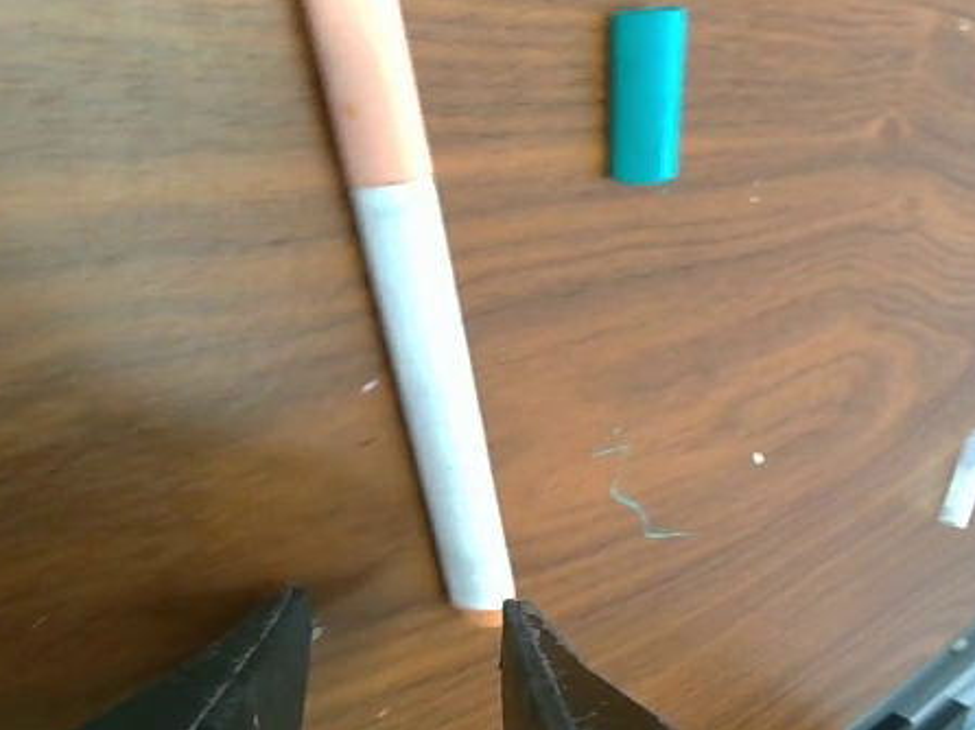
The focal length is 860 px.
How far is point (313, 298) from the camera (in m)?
0.134
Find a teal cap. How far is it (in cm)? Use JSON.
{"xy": [645, 38], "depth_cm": 15.2}
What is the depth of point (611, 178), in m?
0.169
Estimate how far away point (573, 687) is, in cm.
10.1
